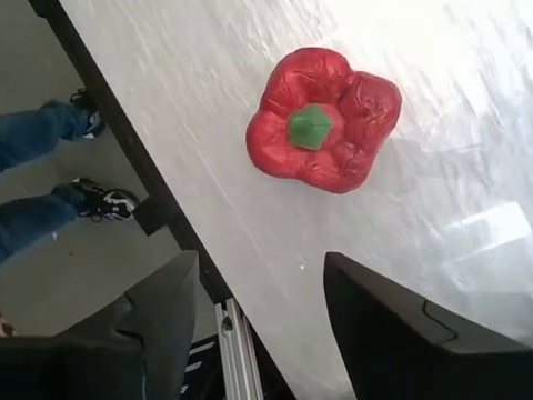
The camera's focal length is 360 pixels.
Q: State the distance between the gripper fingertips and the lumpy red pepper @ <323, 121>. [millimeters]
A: 85 mm.
